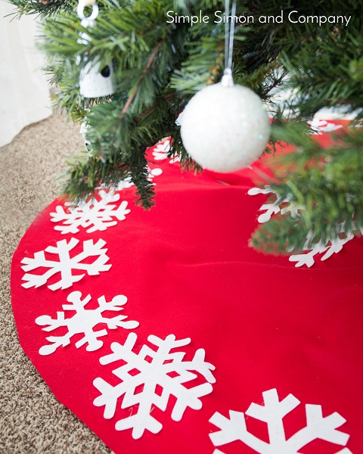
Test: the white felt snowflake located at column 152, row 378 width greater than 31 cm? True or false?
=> False
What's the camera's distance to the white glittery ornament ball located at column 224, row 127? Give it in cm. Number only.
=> 62.8
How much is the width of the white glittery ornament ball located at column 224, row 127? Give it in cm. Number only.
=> 8.0
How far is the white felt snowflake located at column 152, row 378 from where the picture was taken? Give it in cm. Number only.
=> 86.1
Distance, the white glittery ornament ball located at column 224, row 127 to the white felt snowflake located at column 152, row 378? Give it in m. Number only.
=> 0.370
